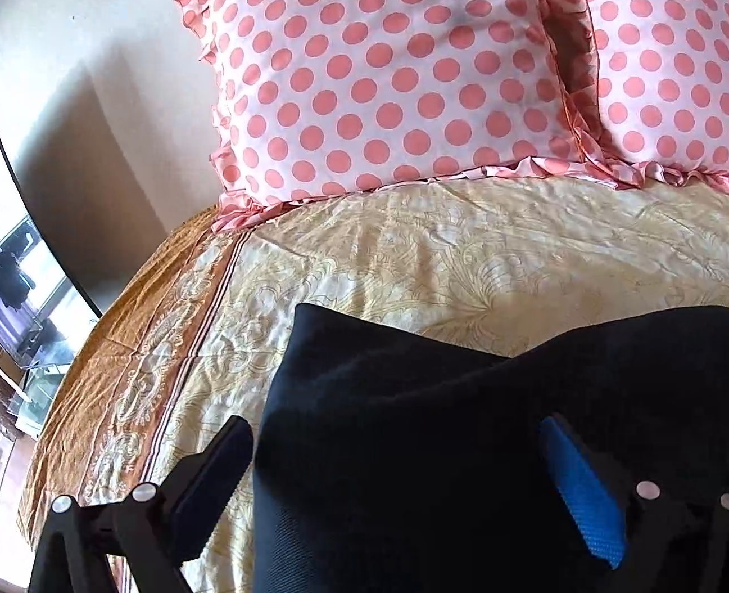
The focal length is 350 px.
depth to the surface at (410, 366)	13.5 centimetres
closer one (the surface at (119, 376), the surface at (254, 154))	the surface at (119, 376)
the surface at (633, 338) observed depth	11.7 centimetres
Euclidean distance the surface at (311, 490) to the surface at (410, 366)	6.3 centimetres
greater camera distance (the surface at (219, 158), the surface at (549, 412))	the surface at (219, 158)
camera depth of the surface at (311, 490)	9.4 centimetres
the surface at (119, 376) to the surface at (633, 338) dist	40.9 centimetres
